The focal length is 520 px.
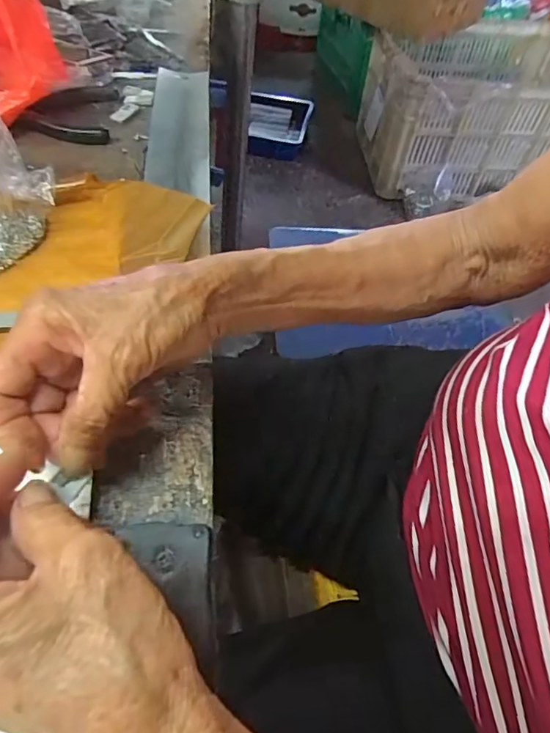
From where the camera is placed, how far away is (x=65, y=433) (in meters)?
0.21

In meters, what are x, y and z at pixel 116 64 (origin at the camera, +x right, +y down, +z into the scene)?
(-0.172, -0.327, 0.524)

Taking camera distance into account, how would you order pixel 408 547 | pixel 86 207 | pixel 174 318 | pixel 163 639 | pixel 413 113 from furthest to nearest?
pixel 413 113 > pixel 86 207 > pixel 408 547 > pixel 174 318 > pixel 163 639

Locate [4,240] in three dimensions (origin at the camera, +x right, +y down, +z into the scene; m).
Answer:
(-0.184, -0.087, 0.339)

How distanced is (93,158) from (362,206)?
1.29 m

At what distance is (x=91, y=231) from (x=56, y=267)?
0.04m

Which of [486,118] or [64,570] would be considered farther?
[486,118]

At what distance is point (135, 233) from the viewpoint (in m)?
0.34

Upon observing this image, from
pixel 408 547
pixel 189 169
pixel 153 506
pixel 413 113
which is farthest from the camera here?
pixel 413 113

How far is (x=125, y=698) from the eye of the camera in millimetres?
146

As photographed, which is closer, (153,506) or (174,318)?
(174,318)

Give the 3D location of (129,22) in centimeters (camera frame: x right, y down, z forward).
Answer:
(-18.3, -43.3, 60.4)

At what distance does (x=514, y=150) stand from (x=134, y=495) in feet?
5.32

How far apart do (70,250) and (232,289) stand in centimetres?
16.4

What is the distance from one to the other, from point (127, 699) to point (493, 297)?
11.99 inches

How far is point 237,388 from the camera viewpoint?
37.9cm

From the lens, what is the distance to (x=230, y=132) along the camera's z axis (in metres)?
0.85

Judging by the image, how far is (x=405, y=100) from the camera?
133.1 cm

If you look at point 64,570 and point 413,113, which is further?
point 413,113

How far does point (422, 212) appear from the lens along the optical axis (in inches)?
60.94

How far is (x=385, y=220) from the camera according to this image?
160.5 centimetres

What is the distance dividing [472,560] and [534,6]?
2.24 meters

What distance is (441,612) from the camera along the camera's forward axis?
0.907 ft
